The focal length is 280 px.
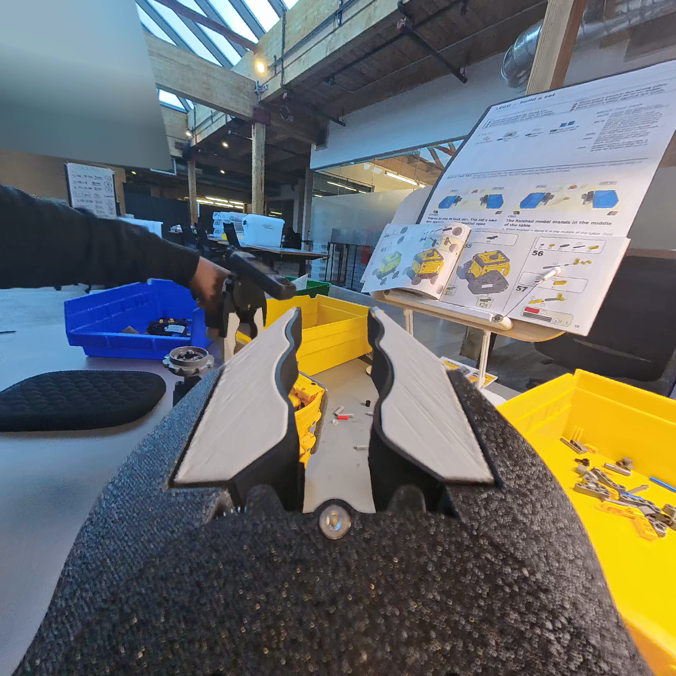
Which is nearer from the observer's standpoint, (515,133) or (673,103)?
(673,103)

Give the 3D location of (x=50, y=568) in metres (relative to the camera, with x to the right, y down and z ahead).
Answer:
(-0.205, 0.164, 0.202)

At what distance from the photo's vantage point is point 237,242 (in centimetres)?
361.2

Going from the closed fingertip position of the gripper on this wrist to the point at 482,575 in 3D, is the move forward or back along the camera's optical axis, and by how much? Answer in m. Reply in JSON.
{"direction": "back", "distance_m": 0.108}

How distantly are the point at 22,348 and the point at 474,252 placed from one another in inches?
31.74

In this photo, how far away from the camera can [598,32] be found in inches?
83.58

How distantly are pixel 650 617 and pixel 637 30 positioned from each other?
14.001 feet

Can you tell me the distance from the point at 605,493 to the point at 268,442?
16.09 inches

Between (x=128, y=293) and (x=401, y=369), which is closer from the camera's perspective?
(x=401, y=369)

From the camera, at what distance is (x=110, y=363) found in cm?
49.7

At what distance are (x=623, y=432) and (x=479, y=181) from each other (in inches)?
16.50

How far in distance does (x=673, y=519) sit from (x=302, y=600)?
0.43 m

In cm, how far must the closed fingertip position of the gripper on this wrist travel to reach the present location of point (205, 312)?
38.6

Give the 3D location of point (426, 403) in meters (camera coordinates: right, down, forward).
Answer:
(0.025, 0.019, 0.081)

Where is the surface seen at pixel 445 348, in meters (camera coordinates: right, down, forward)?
(1.107, 0.111, 2.928)

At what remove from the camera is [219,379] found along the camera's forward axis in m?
0.09

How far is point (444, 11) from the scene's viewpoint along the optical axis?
3.10 m

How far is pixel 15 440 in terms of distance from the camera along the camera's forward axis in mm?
310

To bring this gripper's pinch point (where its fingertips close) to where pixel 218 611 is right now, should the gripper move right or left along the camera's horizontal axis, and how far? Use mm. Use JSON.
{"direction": "left", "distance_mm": 17}

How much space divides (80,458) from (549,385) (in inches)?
20.91

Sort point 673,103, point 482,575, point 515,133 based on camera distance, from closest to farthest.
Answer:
point 482,575 → point 673,103 → point 515,133

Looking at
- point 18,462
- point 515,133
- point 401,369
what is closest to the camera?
point 401,369

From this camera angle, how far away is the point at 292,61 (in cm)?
417.8

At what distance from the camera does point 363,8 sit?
3.12 meters

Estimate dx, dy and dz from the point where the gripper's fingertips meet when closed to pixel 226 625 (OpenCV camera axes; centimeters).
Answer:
(-1.6, 5.5, -11.2)

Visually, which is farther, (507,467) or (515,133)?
(515,133)

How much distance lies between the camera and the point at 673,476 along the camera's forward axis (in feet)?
1.08
